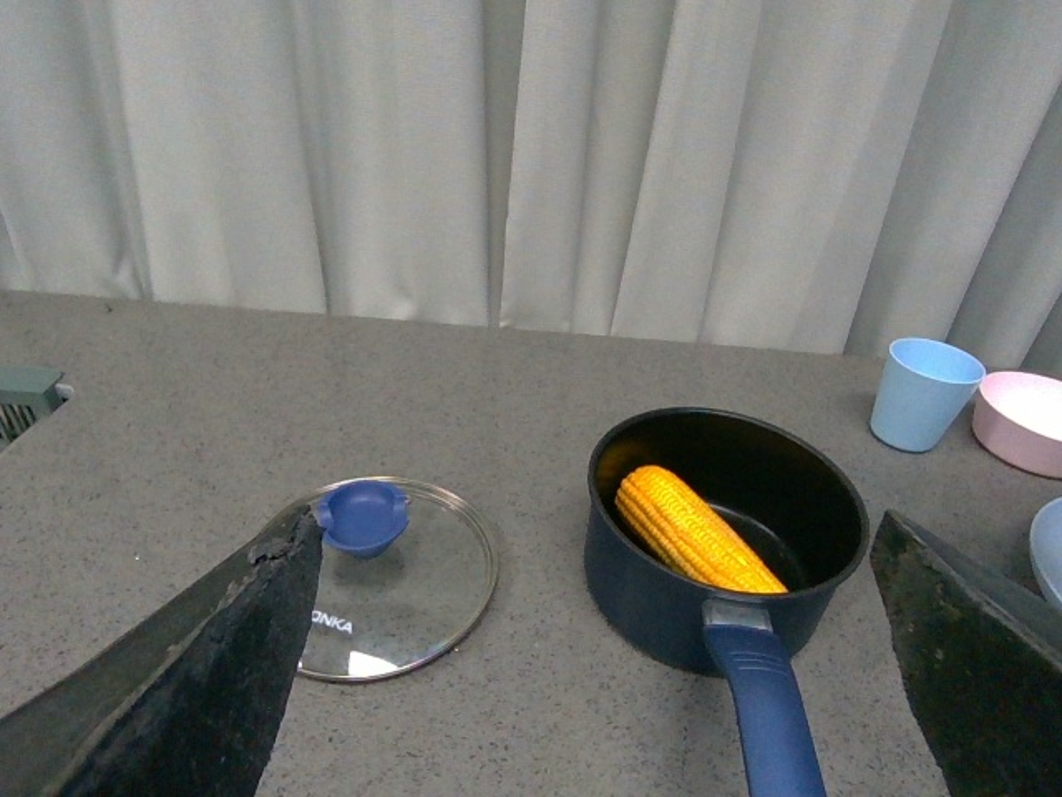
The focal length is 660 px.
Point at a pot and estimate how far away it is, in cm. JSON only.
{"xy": [787, 498], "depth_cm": 45.7}
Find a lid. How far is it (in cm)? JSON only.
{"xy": [395, 605], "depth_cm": 41.2}
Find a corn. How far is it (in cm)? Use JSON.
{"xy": [669, 515], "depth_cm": 41.8}
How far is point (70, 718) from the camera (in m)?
0.060
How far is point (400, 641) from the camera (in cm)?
39.0
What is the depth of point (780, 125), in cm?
61.4
